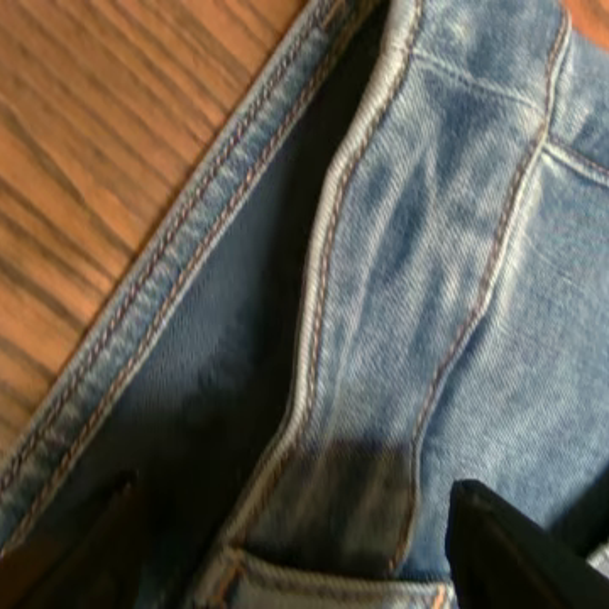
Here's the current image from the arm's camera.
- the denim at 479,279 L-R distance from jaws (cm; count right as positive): +3.5
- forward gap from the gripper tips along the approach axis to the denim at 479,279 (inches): 1.1
